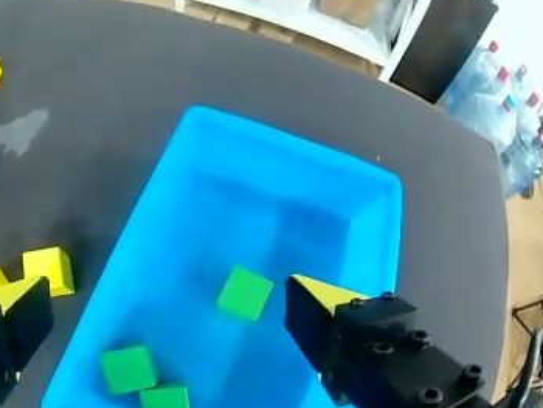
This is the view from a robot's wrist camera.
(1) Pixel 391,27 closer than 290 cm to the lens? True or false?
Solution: True
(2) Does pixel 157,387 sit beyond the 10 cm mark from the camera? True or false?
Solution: True
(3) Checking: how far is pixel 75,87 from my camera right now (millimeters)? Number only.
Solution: 287
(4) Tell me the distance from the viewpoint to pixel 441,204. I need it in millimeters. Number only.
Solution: 336
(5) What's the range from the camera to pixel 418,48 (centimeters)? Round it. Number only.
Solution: 133
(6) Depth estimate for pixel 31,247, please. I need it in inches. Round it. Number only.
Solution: 8
